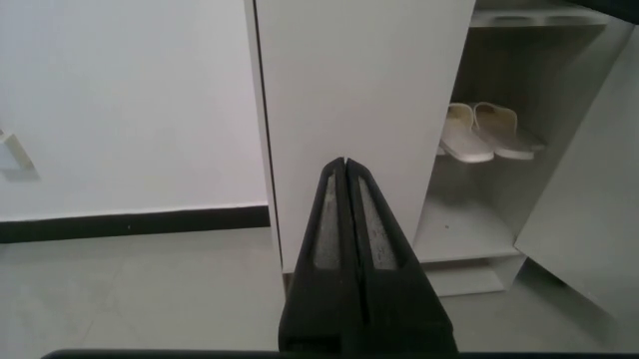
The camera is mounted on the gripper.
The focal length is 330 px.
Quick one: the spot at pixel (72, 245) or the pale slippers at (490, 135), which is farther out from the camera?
the spot at pixel (72, 245)
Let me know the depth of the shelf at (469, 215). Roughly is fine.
roughly 0.71 meters
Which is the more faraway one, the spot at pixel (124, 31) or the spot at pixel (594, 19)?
the spot at pixel (124, 31)
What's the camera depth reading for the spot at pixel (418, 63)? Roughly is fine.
roughly 0.38 meters
